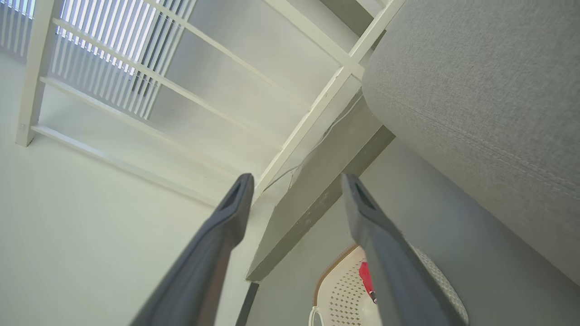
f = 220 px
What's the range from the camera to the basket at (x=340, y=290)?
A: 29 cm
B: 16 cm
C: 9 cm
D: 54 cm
D
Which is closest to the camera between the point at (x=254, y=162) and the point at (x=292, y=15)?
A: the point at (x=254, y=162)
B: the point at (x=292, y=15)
B
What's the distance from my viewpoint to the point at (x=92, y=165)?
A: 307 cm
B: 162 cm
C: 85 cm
C
